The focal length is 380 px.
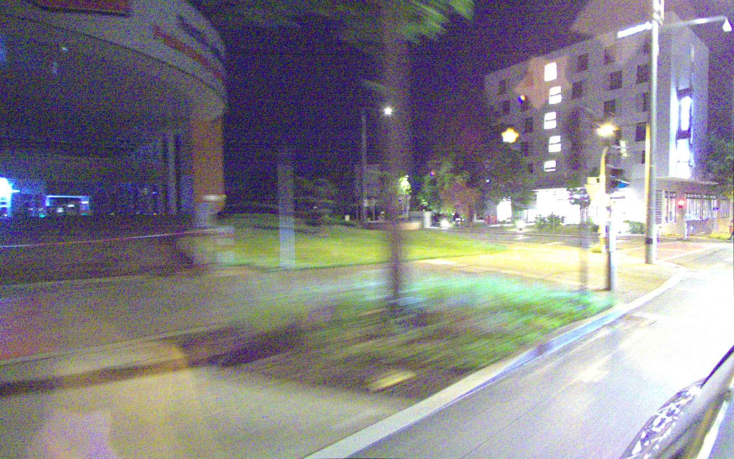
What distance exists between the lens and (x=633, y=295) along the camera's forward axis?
7.95 metres

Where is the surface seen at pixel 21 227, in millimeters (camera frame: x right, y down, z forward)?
(-15177, 81, 16933)

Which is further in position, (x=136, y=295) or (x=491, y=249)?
(x=491, y=249)

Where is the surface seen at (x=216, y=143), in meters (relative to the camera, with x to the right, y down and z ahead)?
(-15.87, -8.62, 41.47)

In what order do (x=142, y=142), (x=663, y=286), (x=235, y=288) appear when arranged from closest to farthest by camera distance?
1. (x=235, y=288)
2. (x=663, y=286)
3. (x=142, y=142)

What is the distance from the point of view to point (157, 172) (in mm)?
50388

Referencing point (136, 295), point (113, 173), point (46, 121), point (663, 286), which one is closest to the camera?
point (136, 295)

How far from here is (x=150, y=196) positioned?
5419 centimetres

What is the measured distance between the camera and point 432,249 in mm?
14296

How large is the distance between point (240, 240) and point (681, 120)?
4495cm

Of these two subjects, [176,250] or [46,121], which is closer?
[176,250]

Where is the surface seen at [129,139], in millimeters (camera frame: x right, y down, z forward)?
(-31085, -11053, 50792)

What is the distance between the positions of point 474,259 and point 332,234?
6196 mm

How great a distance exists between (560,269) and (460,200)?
3078 centimetres

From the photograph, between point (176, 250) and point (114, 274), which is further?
point (176, 250)

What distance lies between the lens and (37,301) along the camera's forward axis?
550 centimetres

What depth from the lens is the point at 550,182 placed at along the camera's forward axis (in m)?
46.4

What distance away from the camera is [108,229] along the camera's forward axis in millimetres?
16577

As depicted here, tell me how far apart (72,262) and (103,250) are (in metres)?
1.96

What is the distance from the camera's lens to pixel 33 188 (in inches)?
2335

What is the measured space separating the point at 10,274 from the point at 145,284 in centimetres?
282

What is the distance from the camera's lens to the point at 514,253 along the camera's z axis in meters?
15.2

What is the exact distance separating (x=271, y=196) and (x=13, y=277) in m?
62.1
